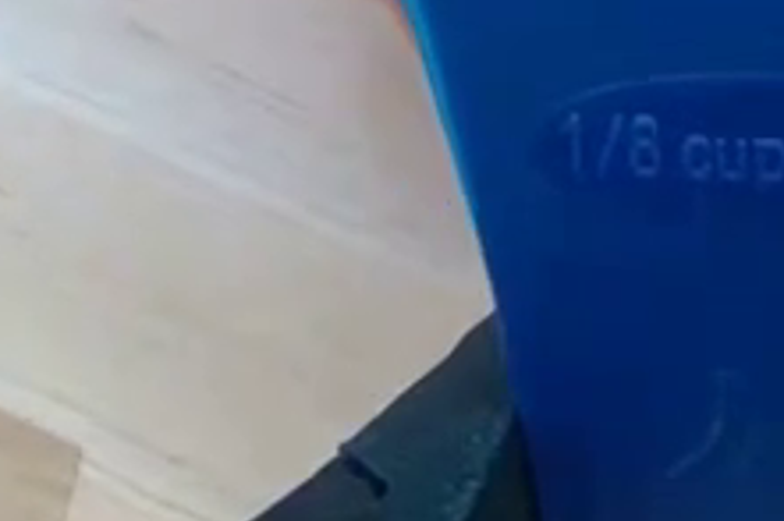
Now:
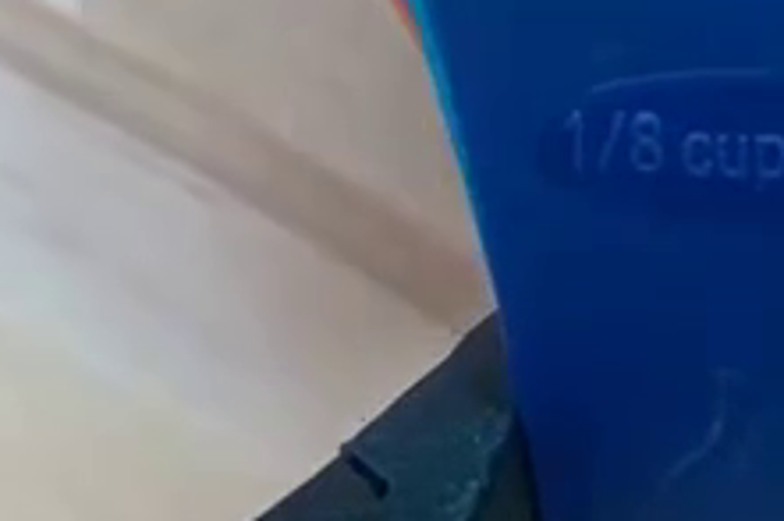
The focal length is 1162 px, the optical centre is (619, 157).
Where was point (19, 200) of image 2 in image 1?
[91, 1]
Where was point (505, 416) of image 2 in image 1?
on the gripper
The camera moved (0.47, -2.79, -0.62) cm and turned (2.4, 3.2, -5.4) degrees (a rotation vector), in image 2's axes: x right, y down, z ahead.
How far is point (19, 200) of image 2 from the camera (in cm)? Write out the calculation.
Same point in image 1: (91, 1)
Lens distortion: small
Corrected for the turn = (91, 1) rotated by (-2.4, -3.2, 5.4) degrees = (29, -6)
Disparity in y = -6 - 200 = -206 px
Pixels from centre = -6 - 157 = -163 px
Depth = (focal length * move down - pixels from centre * move ahead) / disparity = (1162 * (-2.79) - (-163) * (-0.62)) / (-206) = (-3241.98 - 101.06) / (-206) = -3343.04 / (-206) = 16.2 cm
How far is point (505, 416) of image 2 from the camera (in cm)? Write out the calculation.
Same point in image 1: it moves with the camera, so can't triangulate
Depth ≈ 8.1 cm
